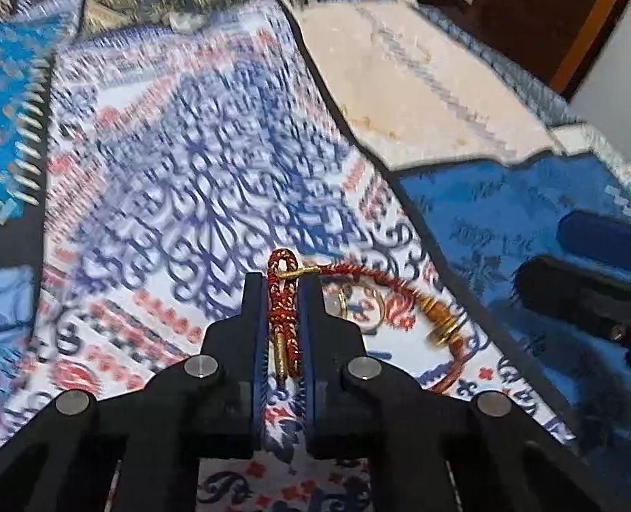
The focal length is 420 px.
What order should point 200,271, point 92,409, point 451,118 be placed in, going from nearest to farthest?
point 92,409, point 200,271, point 451,118

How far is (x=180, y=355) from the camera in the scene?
12.1 centimetres

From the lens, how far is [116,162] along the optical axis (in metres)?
0.181

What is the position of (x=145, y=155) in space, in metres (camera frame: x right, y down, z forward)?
(-0.071, -0.041, 0.160)

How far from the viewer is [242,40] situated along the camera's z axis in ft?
0.664

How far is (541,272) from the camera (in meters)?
0.117

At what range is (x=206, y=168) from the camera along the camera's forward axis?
6.01 inches

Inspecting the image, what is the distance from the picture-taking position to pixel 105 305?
0.120 m

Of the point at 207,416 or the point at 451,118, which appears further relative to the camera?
the point at 451,118

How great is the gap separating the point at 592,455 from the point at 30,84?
1.069 feet

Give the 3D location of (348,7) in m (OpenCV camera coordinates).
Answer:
(0.032, -0.216, 0.320)

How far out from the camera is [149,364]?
0.383ft

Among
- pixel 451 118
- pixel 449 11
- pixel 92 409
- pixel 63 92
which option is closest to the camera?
pixel 92 409

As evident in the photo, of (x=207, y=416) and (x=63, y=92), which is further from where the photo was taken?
(x=63, y=92)

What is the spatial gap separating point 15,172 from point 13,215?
2.8 cm

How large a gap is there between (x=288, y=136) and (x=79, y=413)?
0.142 meters

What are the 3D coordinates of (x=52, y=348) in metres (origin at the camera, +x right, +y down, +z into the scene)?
(-0.081, 0.032, 0.110)

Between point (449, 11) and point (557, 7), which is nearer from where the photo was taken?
point (557, 7)

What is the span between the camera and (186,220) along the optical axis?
0.141 m

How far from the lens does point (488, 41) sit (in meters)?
1.819

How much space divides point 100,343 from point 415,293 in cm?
10.7

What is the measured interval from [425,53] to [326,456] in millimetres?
315

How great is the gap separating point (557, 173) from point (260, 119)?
0.180 m
